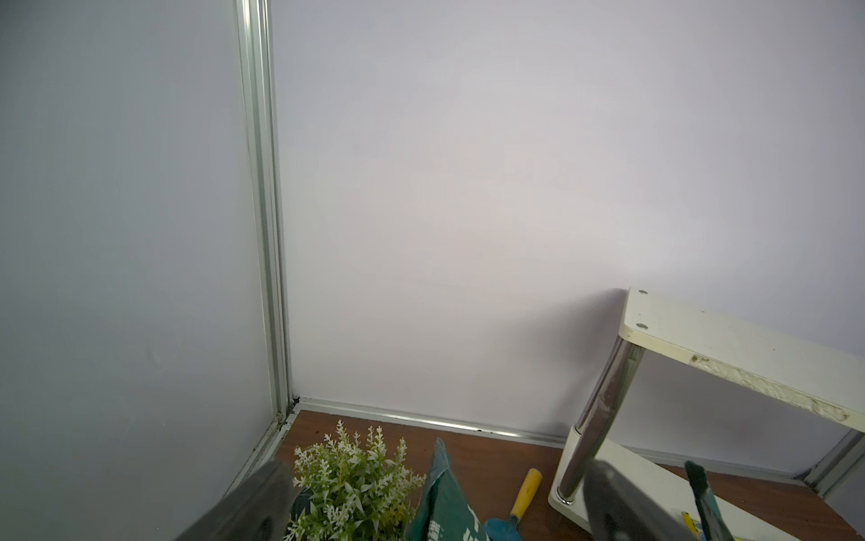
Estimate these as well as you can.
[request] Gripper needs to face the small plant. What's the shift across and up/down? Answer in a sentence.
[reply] The planar move that aligns the end effector with the small plant is 2.9 in left and 8.7 in down.
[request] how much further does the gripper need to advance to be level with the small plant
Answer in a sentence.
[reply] The gripper's remaining advance to be level with the small plant is 5.1 in.
